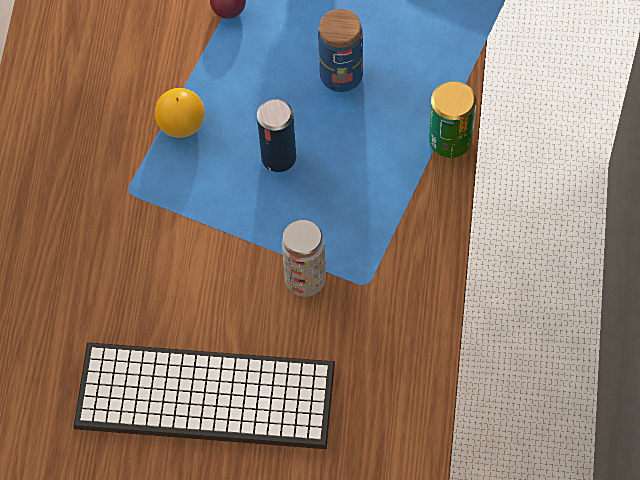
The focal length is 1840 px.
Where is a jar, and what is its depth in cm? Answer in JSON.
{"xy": [340, 50], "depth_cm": 273.6}
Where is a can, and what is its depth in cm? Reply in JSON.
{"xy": [276, 135], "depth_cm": 268.0}
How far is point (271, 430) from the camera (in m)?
2.580
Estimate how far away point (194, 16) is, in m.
2.915
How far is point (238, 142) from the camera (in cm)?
280.9
